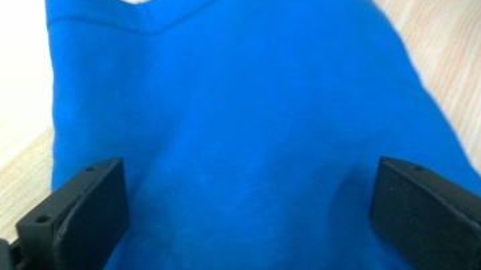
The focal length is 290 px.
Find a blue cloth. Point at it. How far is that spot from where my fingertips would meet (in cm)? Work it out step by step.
Where the fingertips would meet: at (244, 171), depth ≈ 11.4 cm
Blue cloth: at (249, 92), depth ≈ 10.5 cm
Ahead = object depth - fingertip depth = 10.5 - 11.4 = -0.9 cm
Right of the fingertips ≈ 0.1 cm
Down from the fingertips ≈ -2.9 cm
Straight-line distance = √(ahead² + right² + down²) = √((-0.9)² + 0.1² + (-2.9)²) = 3.0 cm
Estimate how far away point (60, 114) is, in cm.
9.7
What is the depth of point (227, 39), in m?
0.117
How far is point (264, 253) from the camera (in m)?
0.085
